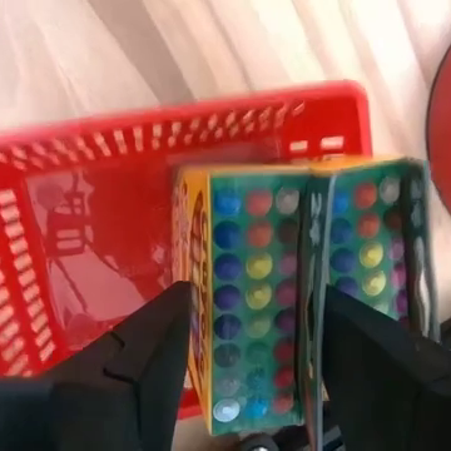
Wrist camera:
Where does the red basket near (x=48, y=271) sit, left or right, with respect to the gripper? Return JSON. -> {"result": "left"}
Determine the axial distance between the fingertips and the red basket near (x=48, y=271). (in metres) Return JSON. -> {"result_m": 0.069}
